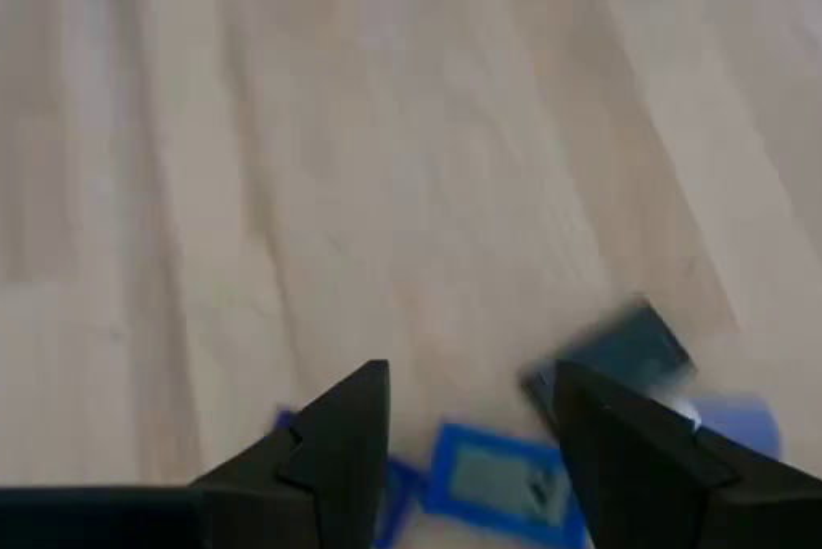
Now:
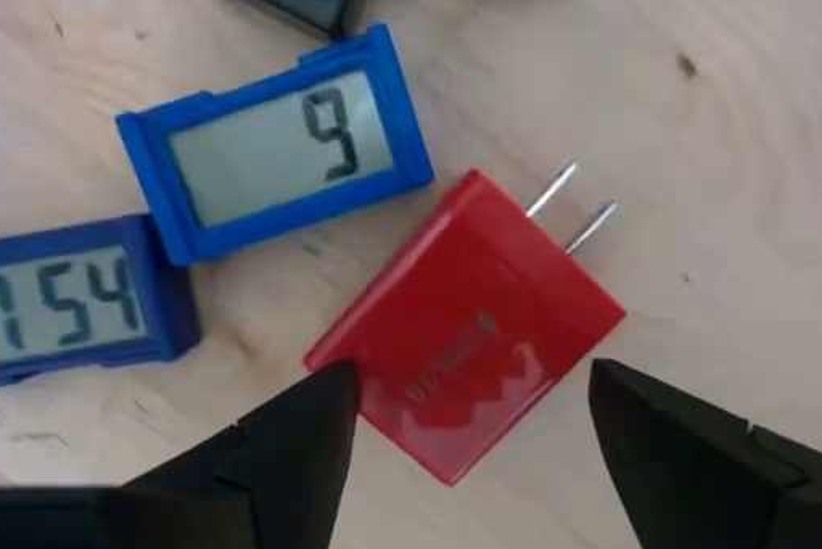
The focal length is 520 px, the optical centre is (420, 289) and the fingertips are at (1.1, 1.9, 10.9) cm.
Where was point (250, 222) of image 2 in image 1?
[472, 506]
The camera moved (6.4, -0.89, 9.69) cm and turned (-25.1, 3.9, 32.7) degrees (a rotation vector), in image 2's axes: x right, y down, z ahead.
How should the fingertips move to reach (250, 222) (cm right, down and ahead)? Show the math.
Match in image 1: (472, 506)
Lens distortion: small
Corrected for the turn = (472, 506) rotated by (25.1, -3.9, -32.7) degrees = (475, 230)
Disparity in x = 475 − 250 = 225 px
Pixels from centre = 475 − 420 = 55 px
Depth = (focal length × move right − pixels from centre × move ahead) ÷ disparity = (520 × 6.4 − 55 × 9.69) ÷ 225 = (3328 − 532.95) ÷ 225 = 2795.05 ÷ 225 = 12.4 cm
Right of the camera = (x − centre x) × depth ÷ focal length = (250 − 420) × 12.4 ÷ 520 = -4.1 cm
Down from the camera = (y − centre y) × depth ÷ focal length = (222 − 289) × 12.4 ÷ 520 = -1.6 cm
Offset = (right, down, depth) − fingertips = (-4.1, -1.6, 12.4) − (1.1, 1.9, 10.9) = (-5.2, -3.5, 1.5) cm
Would closing now pinch that exact spot? no
